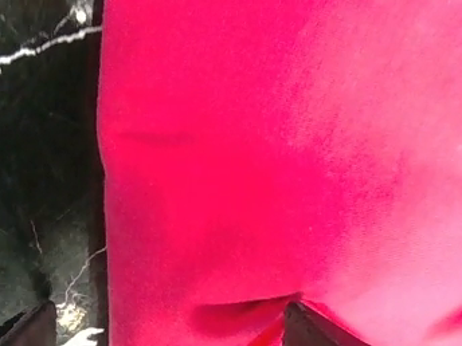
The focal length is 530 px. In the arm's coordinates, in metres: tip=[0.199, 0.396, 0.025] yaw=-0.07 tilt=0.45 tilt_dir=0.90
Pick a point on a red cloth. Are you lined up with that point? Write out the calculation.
Red cloth: pixel (347, 113)
Going straight down, the gripper lands at: (165, 315)
Gap right in the picture: about 0.046 m
Gap up in the picture: about 0.055 m
Picture right, in the arm's axes = (cos(yaw), sin(yaw)) = (cos(-0.07), sin(-0.07)) = (0.998, -0.070)
Picture up, in the arm's axes = (-sin(yaw), cos(yaw)) = (0.070, 0.998)
Move = gap right * picture right + gap up * picture up = 0.046 * (0.998, -0.070) + 0.055 * (0.070, 0.998) = (0.050, 0.052) m
Target = tip + move = (0.199, 0.396) + (0.050, 0.052) = (0.249, 0.448) m
Distance to move = sqrt(0.050^2 + 0.052^2) = 0.072 m
Lined up (within 0.02 m)? 0.072 >= 0.02, so no
